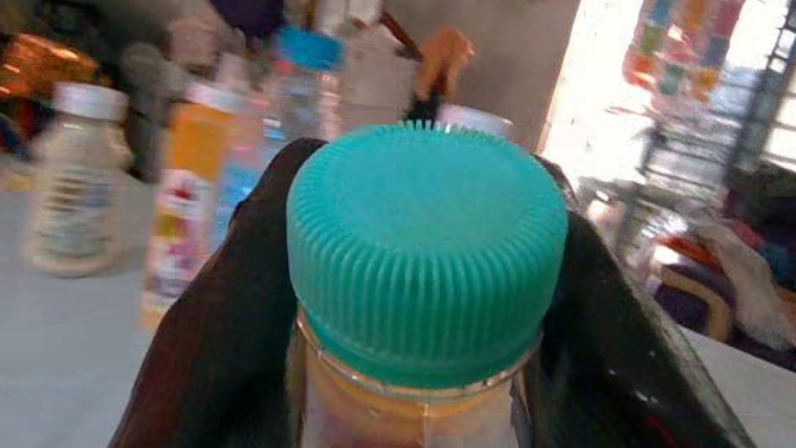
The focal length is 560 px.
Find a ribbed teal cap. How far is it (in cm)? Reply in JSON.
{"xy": [427, 232], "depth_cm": 5.9}
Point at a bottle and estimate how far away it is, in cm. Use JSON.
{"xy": [72, 239], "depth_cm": 40.4}
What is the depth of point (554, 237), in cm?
6.0
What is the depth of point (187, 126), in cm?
33.9
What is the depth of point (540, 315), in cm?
6.1
